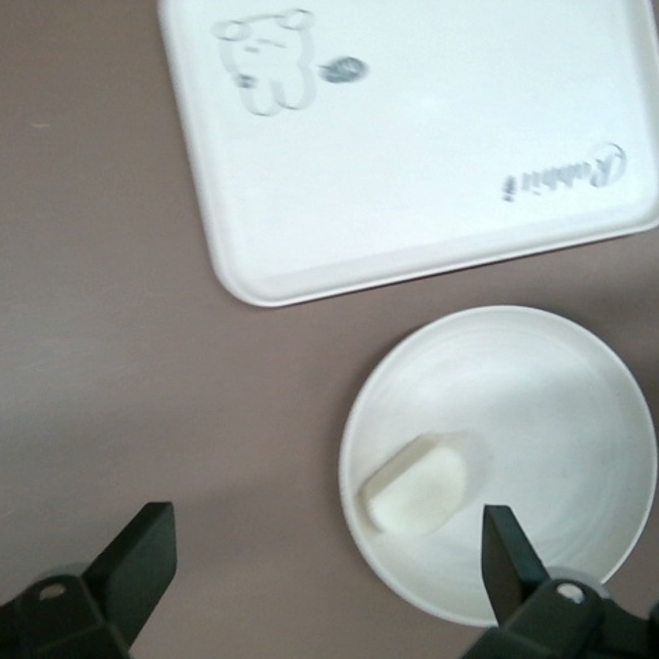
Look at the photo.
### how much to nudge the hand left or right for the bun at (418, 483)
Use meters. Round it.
0.04 m right

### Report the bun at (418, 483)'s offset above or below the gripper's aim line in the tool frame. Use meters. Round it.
0.04 m down

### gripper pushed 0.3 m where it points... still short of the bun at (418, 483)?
No

